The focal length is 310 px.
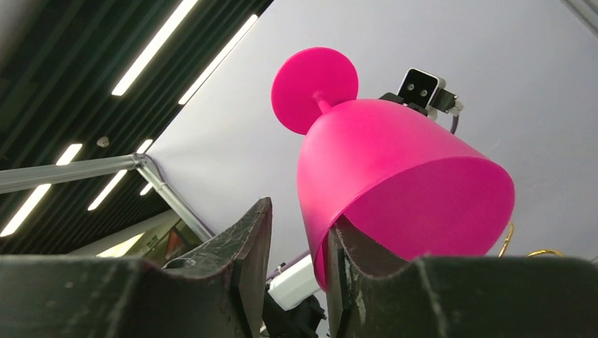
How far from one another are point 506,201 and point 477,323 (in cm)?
14.9

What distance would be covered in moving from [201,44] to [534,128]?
7.887 feet

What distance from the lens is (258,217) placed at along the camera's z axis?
0.113m

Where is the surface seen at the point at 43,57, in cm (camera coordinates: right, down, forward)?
(-139.9, -61.1, 169.4)

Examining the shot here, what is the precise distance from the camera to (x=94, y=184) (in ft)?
9.696

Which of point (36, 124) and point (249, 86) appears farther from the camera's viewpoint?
point (36, 124)

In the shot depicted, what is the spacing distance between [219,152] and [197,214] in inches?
7.66

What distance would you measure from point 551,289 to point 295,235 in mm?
823

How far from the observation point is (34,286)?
32 mm

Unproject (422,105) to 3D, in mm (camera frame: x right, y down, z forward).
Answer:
(143, -73, 357)

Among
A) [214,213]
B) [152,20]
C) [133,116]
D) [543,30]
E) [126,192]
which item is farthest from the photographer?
[126,192]

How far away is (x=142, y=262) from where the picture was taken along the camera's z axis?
34mm

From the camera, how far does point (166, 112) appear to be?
9.168ft

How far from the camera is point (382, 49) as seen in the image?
0.733 metres

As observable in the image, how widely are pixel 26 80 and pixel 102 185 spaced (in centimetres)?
155.3

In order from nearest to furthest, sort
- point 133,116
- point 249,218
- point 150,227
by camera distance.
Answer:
point 249,218 < point 133,116 < point 150,227

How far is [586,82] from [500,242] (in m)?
0.401

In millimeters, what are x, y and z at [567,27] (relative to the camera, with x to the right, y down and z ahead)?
(578, -305, 658)

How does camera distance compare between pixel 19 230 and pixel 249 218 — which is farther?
pixel 19 230

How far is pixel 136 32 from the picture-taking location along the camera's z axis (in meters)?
2.000

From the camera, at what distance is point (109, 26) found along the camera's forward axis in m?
1.839

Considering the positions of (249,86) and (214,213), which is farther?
(214,213)

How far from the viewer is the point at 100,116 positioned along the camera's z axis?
2.260 meters
